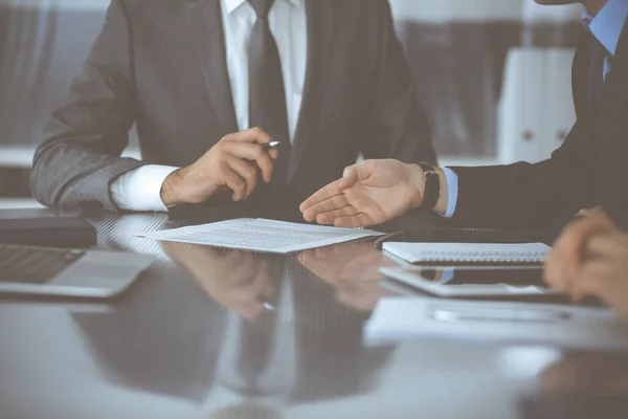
Which is larger when measured along its greatest length, the white paper document @ [262, 235] or the white notebook page @ [468, 252]?
Larger one: the white paper document.

How long is the tablet device @ [470, 281]?
Best guess, 0.7 ft.

Report the point-to-point distance between the white paper document @ [262, 235] and the white notebook page @ [468, 252].
That's roughly 1.1 ft.

Estimate depth: the white paper document @ [262, 235].
The camera is 5.0 ft from the white paper document @ [262, 235].

